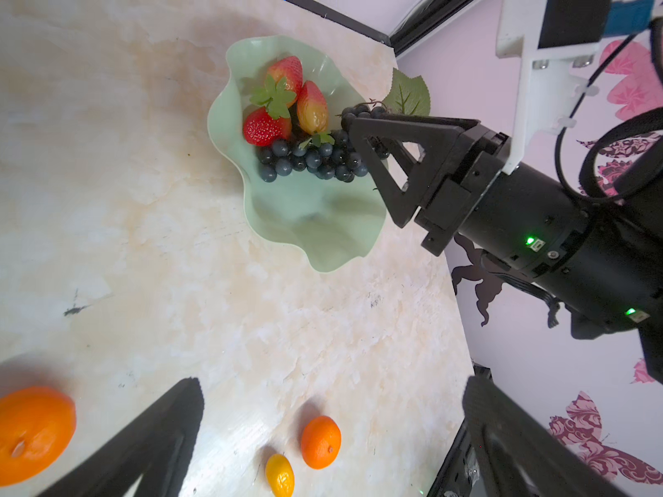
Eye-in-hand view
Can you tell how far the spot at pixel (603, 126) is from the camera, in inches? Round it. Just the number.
17
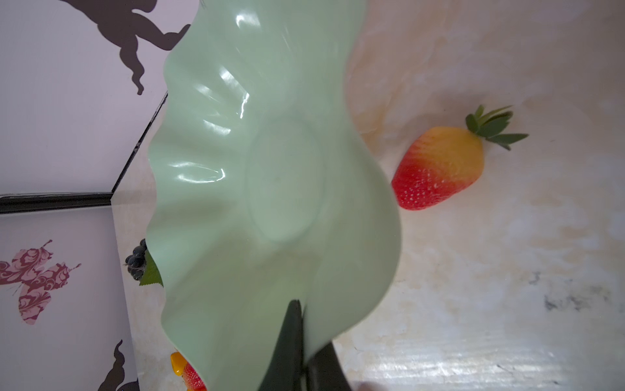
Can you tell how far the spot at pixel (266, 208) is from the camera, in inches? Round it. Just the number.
7
